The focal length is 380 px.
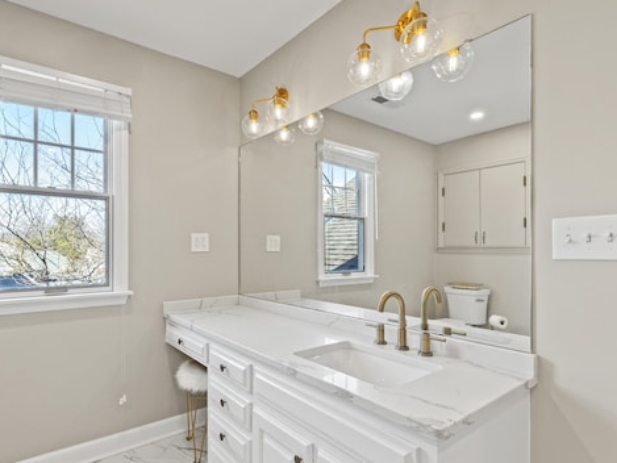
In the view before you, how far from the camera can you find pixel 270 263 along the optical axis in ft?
8.30

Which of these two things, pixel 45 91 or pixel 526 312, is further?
pixel 45 91

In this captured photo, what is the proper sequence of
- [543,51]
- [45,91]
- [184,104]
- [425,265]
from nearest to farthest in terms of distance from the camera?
[543,51]
[425,265]
[45,91]
[184,104]

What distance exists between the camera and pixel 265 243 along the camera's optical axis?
8.43ft

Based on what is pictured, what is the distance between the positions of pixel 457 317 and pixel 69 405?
2.14 metres

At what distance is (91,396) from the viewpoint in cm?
214

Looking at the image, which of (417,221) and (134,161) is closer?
(417,221)

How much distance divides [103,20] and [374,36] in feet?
5.01

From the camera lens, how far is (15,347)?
1913 millimetres

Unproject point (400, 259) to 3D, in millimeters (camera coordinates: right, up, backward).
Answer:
(411, -131, -1721)

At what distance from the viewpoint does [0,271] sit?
6.28ft

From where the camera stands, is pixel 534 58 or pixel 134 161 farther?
pixel 134 161

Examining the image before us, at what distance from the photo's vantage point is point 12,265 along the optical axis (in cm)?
195

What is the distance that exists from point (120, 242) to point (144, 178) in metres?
0.43

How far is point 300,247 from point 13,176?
1.62m

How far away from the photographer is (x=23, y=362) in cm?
193

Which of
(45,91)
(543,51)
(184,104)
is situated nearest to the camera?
(543,51)

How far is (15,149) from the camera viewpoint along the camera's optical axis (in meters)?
1.99

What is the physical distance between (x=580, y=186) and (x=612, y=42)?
16.2 inches

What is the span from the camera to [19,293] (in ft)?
6.41

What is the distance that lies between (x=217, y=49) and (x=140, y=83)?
54 centimetres

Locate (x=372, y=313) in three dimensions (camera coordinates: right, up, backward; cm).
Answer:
(31, -40, -183)

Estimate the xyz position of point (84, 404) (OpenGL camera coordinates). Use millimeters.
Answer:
(-1318, -1019, -2110)
